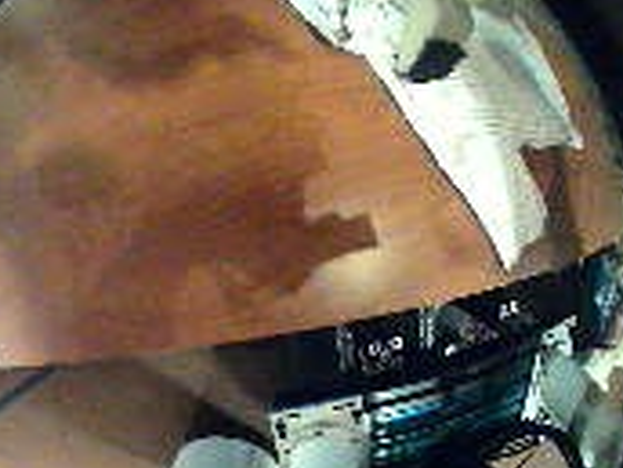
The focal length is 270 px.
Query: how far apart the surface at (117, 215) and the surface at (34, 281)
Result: approx. 16.5 cm
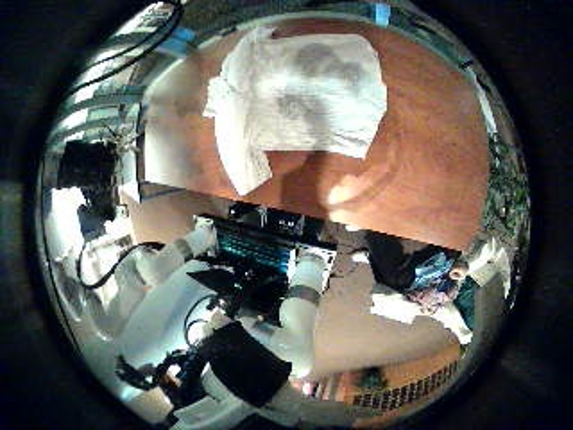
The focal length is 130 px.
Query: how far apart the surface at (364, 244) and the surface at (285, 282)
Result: approx. 84.0 cm
